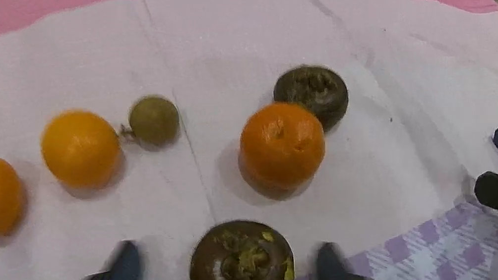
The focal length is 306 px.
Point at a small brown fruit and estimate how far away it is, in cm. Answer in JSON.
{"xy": [154, 120], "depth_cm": 14.1}
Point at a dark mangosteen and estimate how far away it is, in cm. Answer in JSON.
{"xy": [242, 272], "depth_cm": 10.1}
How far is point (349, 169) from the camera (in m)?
0.15
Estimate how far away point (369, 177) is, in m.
0.15
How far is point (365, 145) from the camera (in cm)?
16.1
